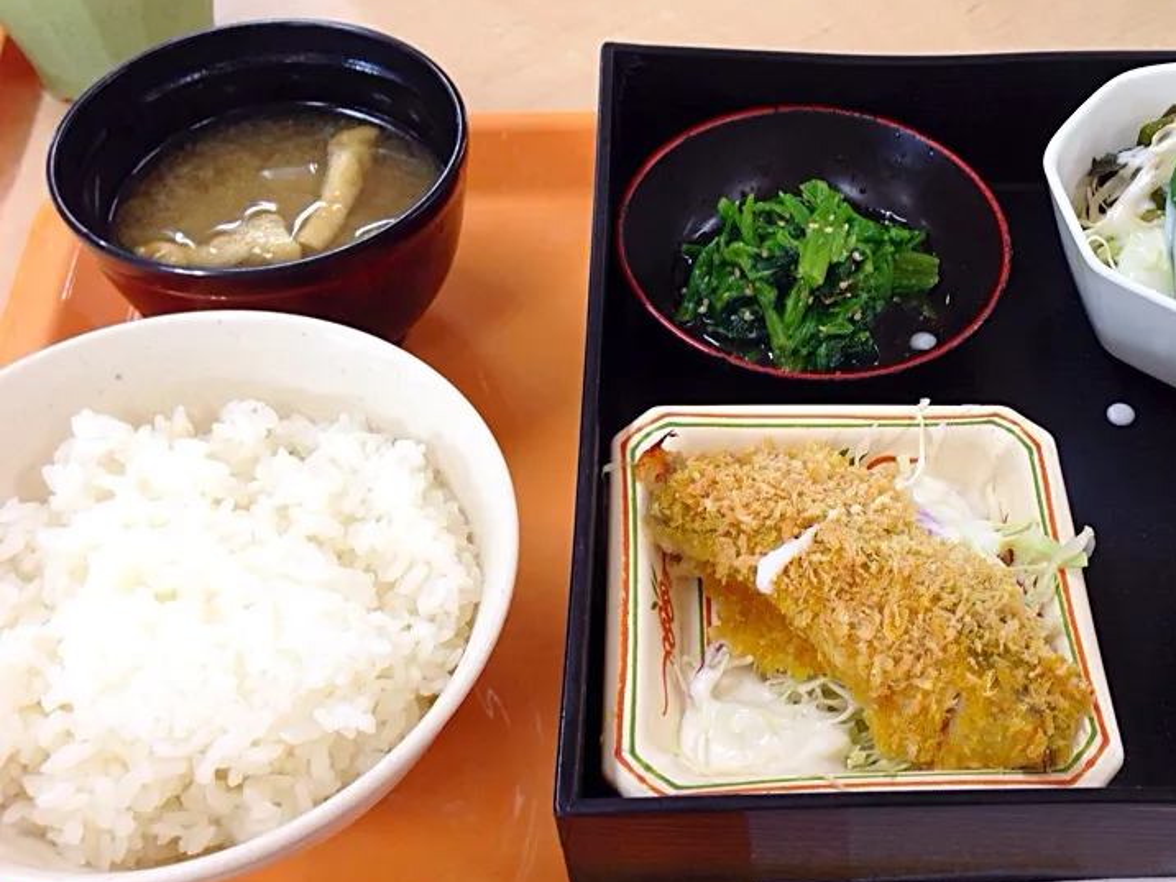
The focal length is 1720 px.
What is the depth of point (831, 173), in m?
0.518
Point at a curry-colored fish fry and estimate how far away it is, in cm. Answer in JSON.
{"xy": [872, 605], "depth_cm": 40.1}
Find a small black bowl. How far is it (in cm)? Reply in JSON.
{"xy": [252, 84], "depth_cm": 47.4}
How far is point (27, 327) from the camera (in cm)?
47.4
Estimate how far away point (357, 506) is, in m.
0.406
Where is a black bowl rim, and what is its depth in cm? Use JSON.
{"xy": [284, 266], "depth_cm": 41.2}
